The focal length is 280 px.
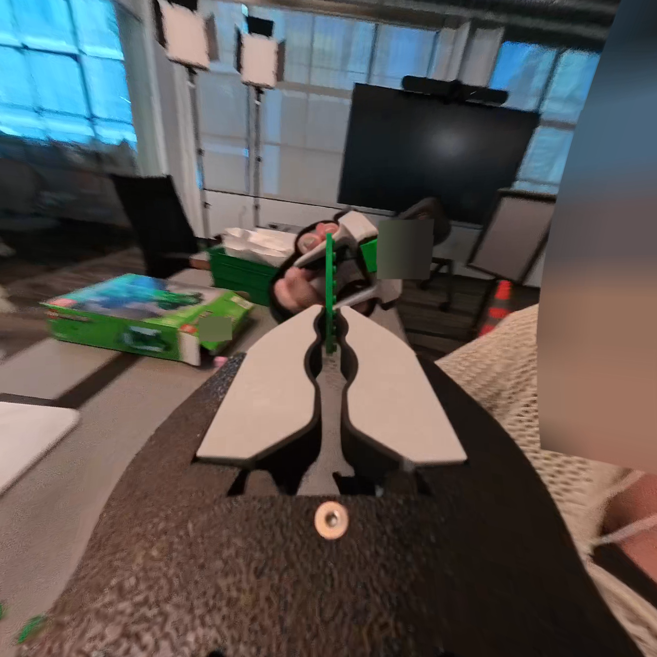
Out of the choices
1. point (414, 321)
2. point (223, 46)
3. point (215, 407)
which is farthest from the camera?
point (223, 46)

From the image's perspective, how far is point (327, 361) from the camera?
23.81 inches

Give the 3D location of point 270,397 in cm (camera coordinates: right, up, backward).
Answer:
(-1.7, -2.0, -7.8)

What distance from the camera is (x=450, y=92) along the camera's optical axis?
2.267 meters

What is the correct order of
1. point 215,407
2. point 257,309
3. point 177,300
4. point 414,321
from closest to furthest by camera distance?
point 215,407 → point 177,300 → point 257,309 → point 414,321

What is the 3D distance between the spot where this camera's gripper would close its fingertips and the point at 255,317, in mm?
633

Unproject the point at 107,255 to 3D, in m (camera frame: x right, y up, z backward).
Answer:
(-2.489, 0.823, -3.106)

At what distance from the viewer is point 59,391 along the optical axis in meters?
0.430

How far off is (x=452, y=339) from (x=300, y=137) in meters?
3.357

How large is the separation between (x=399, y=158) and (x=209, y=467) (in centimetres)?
310.0

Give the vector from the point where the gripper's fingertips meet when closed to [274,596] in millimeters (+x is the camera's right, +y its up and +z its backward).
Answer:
(-8, -49, 103)

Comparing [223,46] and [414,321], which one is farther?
[223,46]

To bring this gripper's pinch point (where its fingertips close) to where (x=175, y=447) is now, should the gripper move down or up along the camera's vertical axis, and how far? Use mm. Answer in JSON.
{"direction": "down", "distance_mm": 37}

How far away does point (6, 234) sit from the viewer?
2.619 metres

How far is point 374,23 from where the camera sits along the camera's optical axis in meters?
3.206

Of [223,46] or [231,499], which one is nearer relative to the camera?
[231,499]

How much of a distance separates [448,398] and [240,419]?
58mm

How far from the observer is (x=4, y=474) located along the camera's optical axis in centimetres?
31.1

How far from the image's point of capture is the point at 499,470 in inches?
2.42

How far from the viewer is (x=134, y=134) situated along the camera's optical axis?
348.1cm

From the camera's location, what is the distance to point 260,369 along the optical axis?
0.291ft

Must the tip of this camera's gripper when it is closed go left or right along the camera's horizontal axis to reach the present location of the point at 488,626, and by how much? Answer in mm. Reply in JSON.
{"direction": "right", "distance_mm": 22}

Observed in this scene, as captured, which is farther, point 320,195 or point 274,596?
point 320,195

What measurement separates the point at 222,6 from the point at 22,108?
299.3cm

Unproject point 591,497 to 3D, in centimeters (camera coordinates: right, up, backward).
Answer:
(22.2, -14.3, -23.3)

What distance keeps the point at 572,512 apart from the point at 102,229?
4.574 meters

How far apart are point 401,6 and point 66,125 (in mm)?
4417
